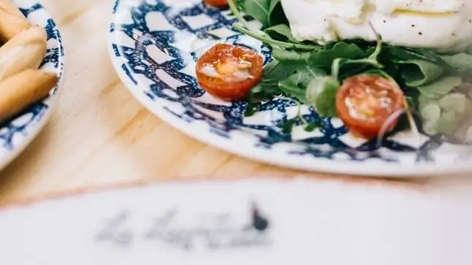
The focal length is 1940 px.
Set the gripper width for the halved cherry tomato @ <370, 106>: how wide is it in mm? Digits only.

27

